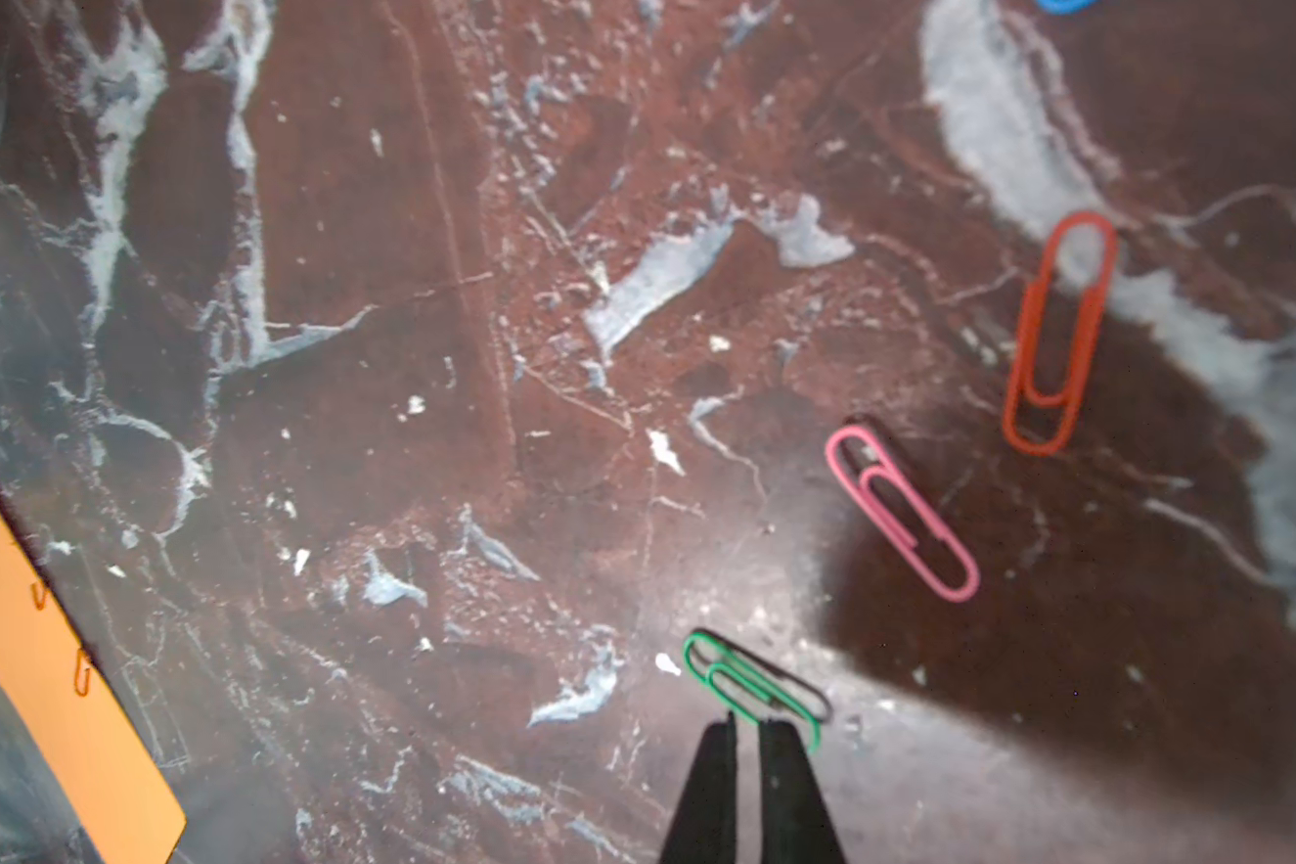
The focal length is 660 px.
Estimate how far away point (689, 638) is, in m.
0.12
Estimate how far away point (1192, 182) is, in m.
0.07
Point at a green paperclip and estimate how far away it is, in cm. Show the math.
Position in the image: (751, 682)
Endpoints: (682, 648), (822, 725)
Apparent size = sqrt((822 - 682)**2 + (725 - 648)**2) = 160 px
Physical size ~ 2.8 cm
Depth = focal length * physical size / apparent size = 660 * 2.8 / 160 = 11.5 cm
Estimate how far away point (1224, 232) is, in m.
0.07
